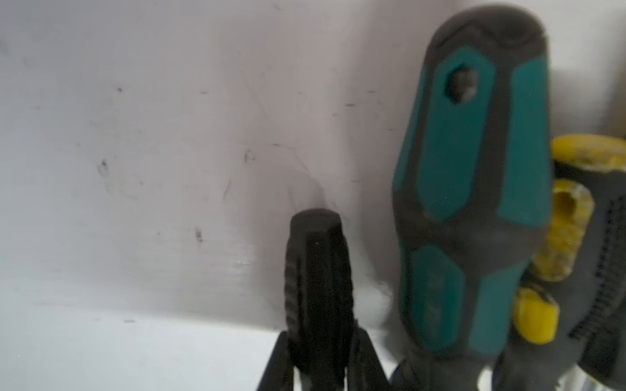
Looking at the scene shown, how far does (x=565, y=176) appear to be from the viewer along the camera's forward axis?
64 millimetres

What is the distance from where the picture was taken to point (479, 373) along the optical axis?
75 mm

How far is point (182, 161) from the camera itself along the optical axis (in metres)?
0.086

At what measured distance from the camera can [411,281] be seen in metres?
0.071

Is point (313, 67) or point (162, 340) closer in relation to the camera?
point (313, 67)

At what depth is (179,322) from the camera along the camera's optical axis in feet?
0.350

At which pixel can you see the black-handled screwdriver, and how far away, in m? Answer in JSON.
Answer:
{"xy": [317, 281], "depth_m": 0.078}

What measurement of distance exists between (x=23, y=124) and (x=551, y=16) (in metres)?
0.143

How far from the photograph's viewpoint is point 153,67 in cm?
7.8

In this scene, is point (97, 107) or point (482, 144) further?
point (97, 107)

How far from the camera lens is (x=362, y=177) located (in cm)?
8.5

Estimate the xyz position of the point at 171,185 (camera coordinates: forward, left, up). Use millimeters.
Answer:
(89, 42, 3)

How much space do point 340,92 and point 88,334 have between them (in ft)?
0.386

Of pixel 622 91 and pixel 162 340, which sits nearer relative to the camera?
pixel 622 91

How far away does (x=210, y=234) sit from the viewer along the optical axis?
94mm

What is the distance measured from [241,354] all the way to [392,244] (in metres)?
0.066

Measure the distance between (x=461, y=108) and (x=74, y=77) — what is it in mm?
97

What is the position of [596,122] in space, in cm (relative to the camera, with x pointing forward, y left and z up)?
(7.6, -7.5, 1.8)
